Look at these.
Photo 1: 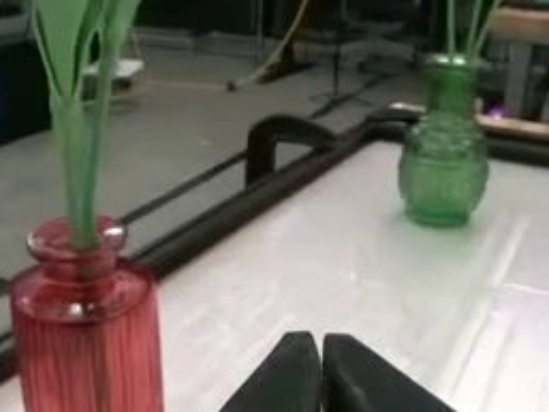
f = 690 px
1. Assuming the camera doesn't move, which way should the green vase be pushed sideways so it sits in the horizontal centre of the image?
left
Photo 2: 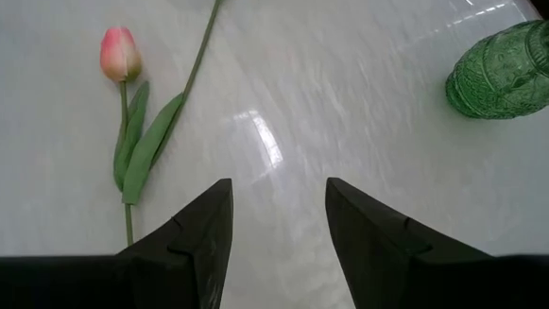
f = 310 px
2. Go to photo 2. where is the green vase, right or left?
right
